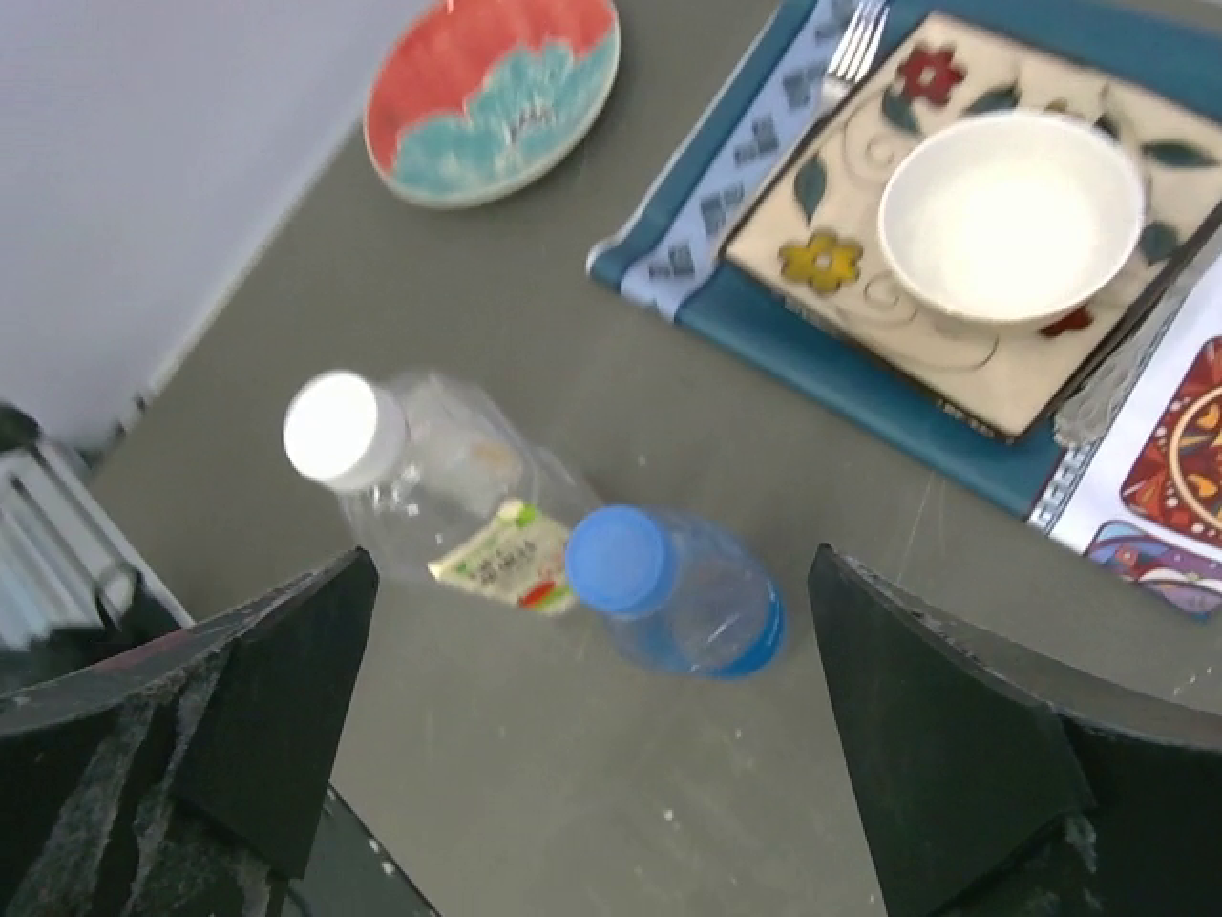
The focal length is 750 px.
<question>For the shortest reach from an image edge to the white cap at (346, 425), should the arm enter from the left or right edge?</question>
<answer>left</answer>
<question>A guess about which side of the blue cap at (621, 562) the white cap at (346, 425) is on turned out correct. Which side was guessed, left or right?</question>
<answer>left</answer>
